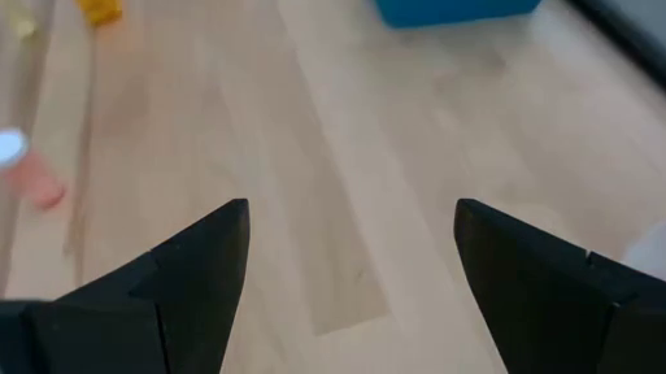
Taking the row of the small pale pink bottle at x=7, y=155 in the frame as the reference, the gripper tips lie below it.
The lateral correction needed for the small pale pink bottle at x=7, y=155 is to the left.
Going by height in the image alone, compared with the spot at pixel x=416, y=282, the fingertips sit higher.
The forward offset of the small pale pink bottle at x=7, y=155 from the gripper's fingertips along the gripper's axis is 14.3 cm.
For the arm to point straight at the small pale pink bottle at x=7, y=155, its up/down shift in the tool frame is 4.2 cm down.
